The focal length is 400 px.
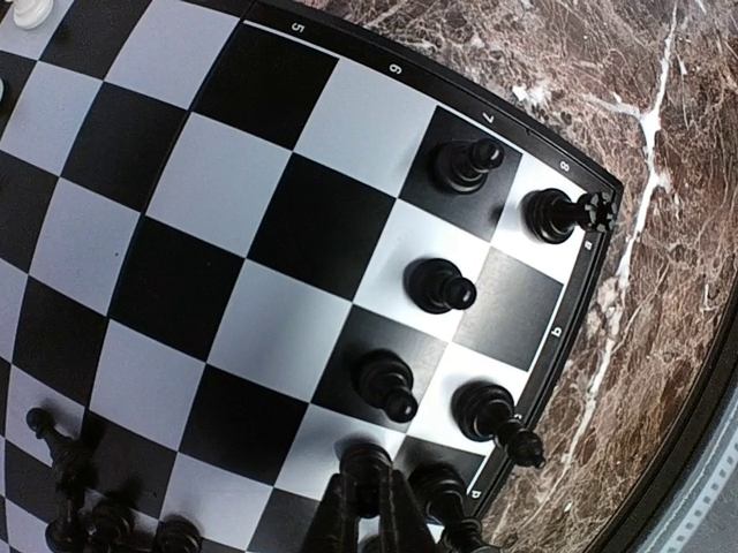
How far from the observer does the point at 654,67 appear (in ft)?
0.456

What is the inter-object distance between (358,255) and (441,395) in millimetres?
50

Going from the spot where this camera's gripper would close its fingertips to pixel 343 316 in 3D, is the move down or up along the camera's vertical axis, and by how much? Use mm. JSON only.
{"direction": "up", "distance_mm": 43}

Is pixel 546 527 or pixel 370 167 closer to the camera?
pixel 370 167

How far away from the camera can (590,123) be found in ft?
0.441

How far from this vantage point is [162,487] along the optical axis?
104 millimetres

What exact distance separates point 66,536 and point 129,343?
0.077m

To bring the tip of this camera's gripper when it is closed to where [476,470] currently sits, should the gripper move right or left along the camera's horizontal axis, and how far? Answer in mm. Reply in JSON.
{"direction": "right", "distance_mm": 38}

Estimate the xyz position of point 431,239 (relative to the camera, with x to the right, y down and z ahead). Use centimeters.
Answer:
(2.1, -1.1, 11.1)

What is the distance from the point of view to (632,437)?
6.03 inches

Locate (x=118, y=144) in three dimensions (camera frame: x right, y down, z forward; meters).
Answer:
(-0.069, -0.038, 0.094)

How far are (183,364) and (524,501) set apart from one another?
0.489ft

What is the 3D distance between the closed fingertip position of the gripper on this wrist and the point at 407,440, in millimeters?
26

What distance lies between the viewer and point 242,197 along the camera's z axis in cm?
10.2

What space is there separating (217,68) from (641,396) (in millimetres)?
219

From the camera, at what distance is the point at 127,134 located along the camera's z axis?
95 millimetres

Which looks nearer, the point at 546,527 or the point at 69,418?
the point at 69,418

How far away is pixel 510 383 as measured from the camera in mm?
119

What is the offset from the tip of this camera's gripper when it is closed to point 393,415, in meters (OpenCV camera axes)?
(0.006, -0.021, -0.002)

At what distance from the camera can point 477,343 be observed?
11.6 centimetres

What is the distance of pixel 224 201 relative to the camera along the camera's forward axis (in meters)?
0.101

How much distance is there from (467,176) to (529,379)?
6.9 centimetres

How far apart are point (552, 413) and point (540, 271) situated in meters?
0.066

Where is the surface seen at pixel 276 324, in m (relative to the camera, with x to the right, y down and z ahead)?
(-0.023, 0.013, 0.106)

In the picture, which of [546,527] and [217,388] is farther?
[546,527]
